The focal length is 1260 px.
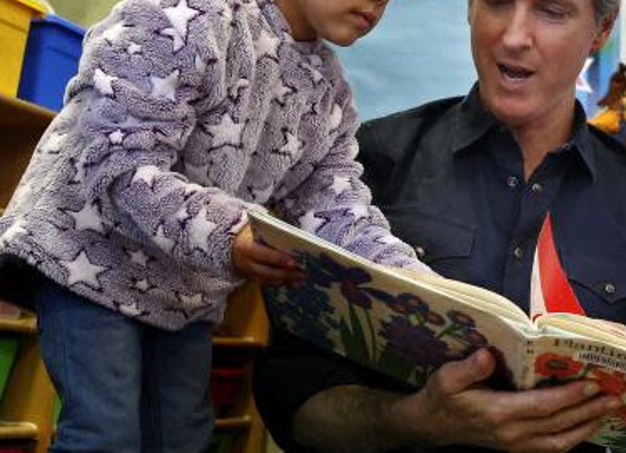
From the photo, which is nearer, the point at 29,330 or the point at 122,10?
the point at 122,10

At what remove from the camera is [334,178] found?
1513mm

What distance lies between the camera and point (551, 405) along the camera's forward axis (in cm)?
103

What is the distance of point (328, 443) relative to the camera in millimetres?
1320

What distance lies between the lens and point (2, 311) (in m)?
2.22

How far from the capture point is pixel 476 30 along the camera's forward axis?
4.94ft

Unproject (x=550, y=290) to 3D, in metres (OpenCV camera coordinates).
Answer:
(0.26, 0.07, 1.38)

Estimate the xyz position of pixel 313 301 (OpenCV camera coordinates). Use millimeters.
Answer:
(0, 69, 1165)

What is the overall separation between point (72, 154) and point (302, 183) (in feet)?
0.93

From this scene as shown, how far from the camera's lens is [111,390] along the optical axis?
1448 mm

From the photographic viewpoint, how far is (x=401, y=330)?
1061mm

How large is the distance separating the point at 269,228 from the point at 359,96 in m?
1.93

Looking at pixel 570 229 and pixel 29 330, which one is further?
pixel 29 330

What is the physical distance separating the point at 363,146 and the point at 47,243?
16.1 inches

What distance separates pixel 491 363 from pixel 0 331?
4.36 feet

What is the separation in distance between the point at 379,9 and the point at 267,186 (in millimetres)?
252

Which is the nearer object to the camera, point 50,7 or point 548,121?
point 548,121

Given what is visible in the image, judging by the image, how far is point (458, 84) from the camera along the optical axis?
2.87 metres

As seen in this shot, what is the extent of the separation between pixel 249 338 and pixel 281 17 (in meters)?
1.40

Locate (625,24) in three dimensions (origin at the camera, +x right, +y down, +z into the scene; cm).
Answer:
(69, -45, 273)

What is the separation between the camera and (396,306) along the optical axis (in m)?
1.00
